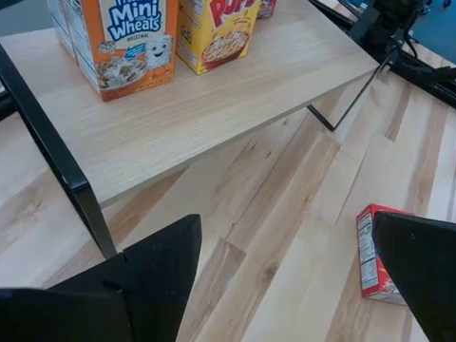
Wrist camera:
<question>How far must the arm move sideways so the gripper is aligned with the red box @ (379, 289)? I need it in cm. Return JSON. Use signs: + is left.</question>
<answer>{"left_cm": -13.7}</answer>
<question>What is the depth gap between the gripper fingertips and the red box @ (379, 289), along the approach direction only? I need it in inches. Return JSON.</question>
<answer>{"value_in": 8.2}</answer>
